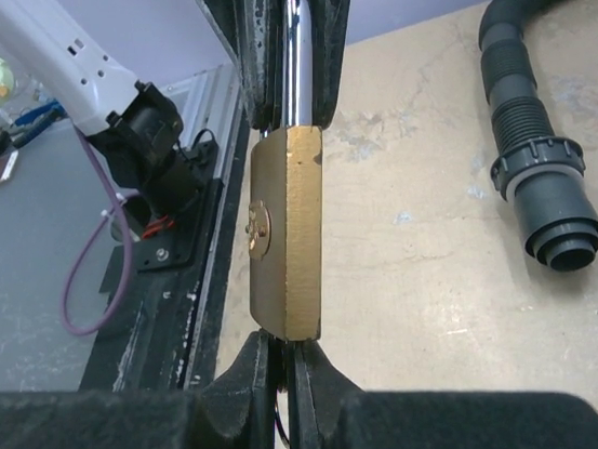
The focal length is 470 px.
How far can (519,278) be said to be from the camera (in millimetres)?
370

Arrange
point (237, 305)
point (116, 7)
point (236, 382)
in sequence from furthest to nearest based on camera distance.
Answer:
point (116, 7)
point (237, 305)
point (236, 382)

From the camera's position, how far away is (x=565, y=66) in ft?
1.637

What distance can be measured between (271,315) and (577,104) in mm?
463

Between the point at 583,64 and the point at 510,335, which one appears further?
the point at 583,64

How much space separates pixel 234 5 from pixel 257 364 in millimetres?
113

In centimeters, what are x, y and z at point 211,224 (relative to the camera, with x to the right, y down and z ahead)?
(-10.0, 0.0, 53.4)

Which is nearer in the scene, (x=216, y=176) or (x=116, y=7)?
(x=216, y=176)

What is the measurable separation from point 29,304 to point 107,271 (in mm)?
110

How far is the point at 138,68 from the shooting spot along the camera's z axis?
77.2cm

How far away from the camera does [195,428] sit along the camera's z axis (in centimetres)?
3.2

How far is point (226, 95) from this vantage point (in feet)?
2.314

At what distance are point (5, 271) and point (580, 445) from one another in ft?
2.348

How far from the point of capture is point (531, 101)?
0.418 meters

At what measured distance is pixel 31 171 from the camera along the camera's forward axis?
0.770 metres

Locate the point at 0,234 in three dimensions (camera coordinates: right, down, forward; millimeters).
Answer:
(-441, 15, 679)

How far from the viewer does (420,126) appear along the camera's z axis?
52.0 cm

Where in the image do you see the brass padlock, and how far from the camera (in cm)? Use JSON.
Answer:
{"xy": [288, 234], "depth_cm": 11.0}
